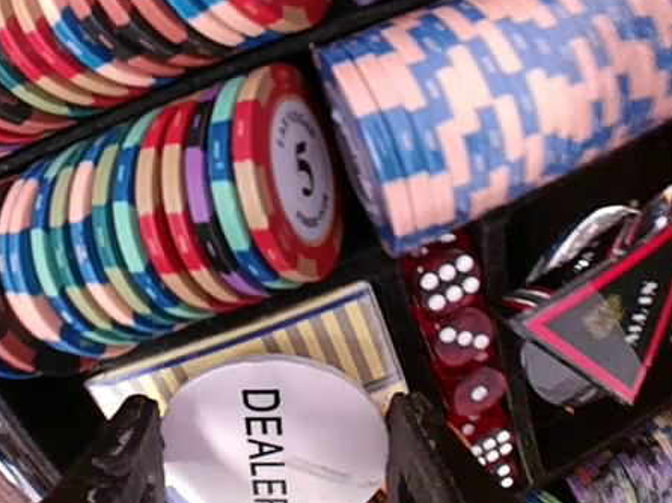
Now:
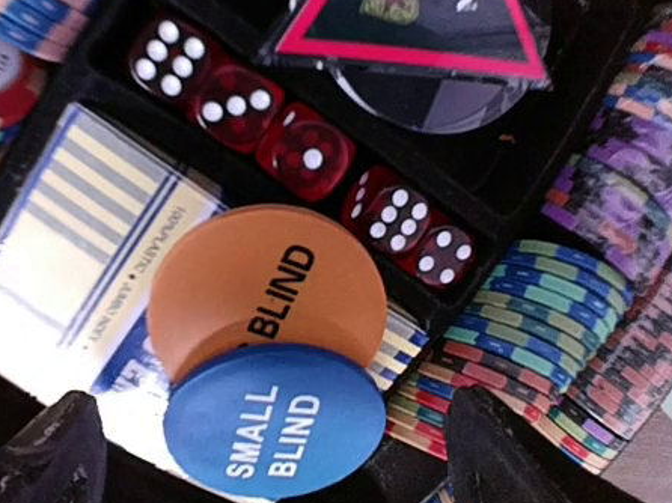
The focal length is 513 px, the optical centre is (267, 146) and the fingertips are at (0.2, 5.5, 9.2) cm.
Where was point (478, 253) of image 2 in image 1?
[514, 487]
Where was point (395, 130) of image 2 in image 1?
[524, 386]
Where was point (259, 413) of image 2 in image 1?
out of view
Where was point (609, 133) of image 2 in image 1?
[639, 450]
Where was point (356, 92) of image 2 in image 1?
[526, 356]
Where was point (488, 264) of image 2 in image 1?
[516, 496]
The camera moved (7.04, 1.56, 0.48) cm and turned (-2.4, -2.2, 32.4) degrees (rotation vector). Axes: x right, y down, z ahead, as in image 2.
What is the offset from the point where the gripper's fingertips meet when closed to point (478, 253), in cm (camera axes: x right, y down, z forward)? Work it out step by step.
In image 1: (514, 487)
Lens distortion: too large to triangulate
Depth ~ 11.3 cm
Right of the camera ~ 5.0 cm
Down from the camera ~ 2.5 cm
Offset = (right, down, depth) - fingertips = (5.0, 2.5, 11.3) - (0.2, 5.5, 9.2) = (4.8, -3.0, 2.1) cm
Between the fingers? no
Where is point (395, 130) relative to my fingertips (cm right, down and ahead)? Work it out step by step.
In image 1: (524, 386)
Lens distortion: too large to triangulate
Depth ~ 11.3 cm
Right of the camera = (x - centre x) * depth / focal length = (395 - 267) * 11.3 / 513 = 2.8 cm
Down from the camera = (y - centre y) * depth / focal length = (130 - 146) * 11.3 / 513 = -0.4 cm
Offset = (right, down, depth) - fingertips = (2.8, -0.4, 11.3) - (0.2, 5.5, 9.2) = (2.6, -5.9, 2.1) cm
Between the fingers? no
